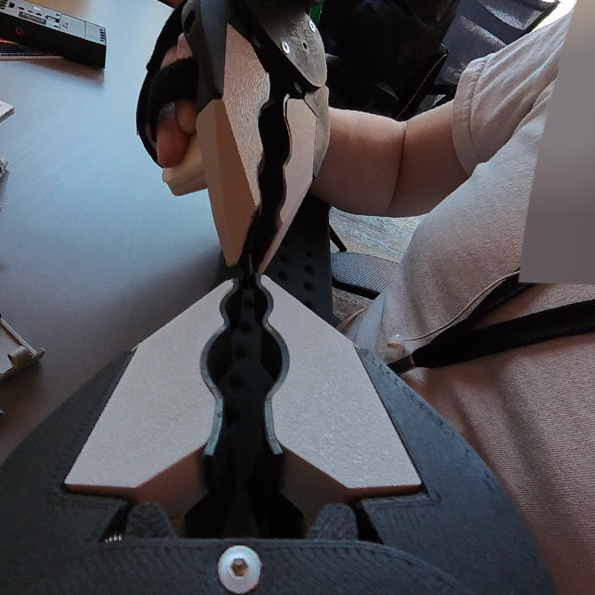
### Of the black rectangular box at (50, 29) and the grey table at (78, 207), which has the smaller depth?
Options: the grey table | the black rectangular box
the grey table

